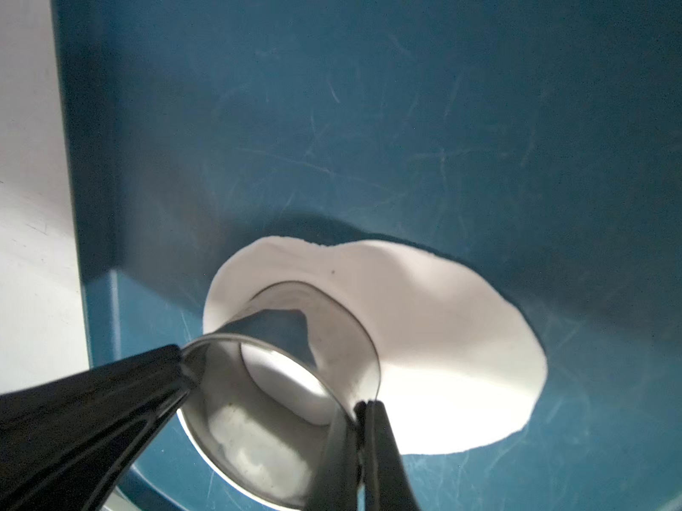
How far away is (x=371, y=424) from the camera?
0.081 m

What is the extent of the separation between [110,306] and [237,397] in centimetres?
9.2

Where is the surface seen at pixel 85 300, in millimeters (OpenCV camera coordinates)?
(-129, 21, 156)

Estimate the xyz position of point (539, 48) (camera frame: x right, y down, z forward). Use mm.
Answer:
(49, -48, 67)

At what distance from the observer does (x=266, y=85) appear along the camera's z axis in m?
0.094

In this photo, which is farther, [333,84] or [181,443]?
[181,443]

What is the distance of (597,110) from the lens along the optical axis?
66 millimetres

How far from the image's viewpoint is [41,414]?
0.078m

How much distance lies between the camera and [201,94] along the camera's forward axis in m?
0.103

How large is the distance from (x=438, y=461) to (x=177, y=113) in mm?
164

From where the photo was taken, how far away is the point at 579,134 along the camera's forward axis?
6.9 cm

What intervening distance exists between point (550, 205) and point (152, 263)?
0.522ft

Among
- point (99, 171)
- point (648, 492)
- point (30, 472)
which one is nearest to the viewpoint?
point (30, 472)

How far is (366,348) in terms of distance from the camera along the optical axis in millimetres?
107

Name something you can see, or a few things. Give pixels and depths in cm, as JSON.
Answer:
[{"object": "dough", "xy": [439, 353], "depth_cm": 10.0}]

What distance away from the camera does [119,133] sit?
4.79 inches

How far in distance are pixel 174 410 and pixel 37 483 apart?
0.033 m

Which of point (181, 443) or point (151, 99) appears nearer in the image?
point (151, 99)
